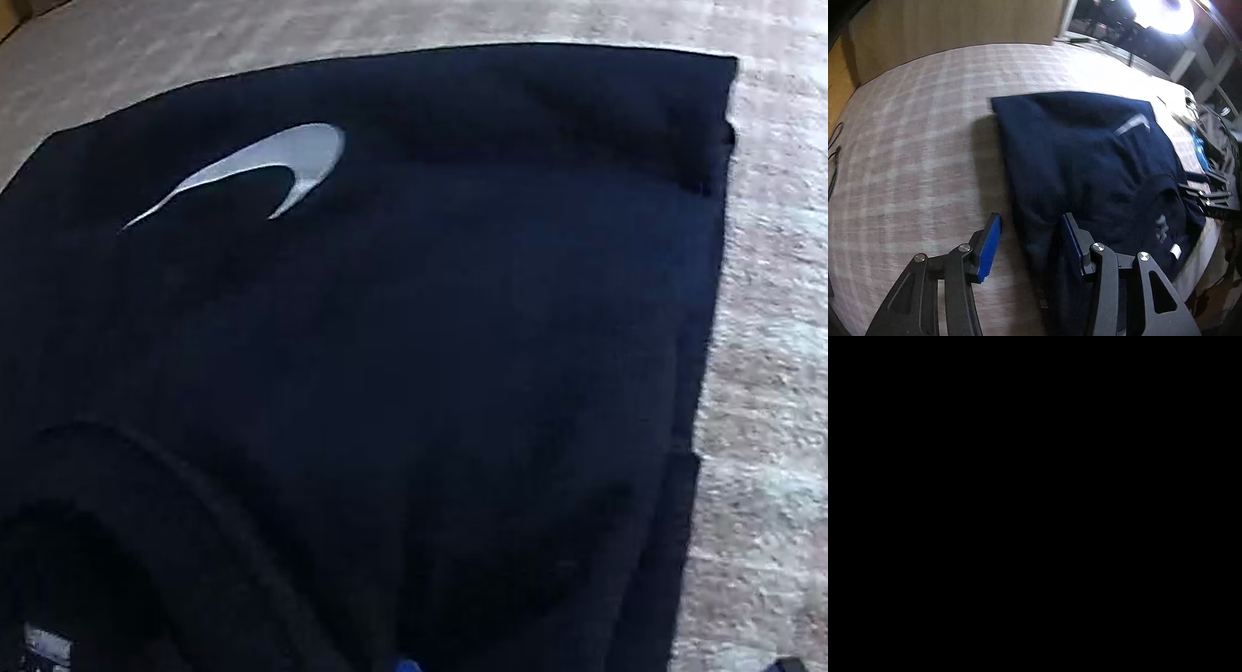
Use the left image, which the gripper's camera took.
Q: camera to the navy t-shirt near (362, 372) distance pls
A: 16.5 centimeters.
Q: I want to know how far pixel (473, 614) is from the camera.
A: 13.0 centimeters.
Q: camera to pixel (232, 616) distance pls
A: 13.2 centimeters.
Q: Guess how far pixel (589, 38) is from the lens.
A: 27.1 centimeters.
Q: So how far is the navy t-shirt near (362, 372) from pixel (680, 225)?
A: 9.2 centimeters.
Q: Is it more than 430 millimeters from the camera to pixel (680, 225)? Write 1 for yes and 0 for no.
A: 0
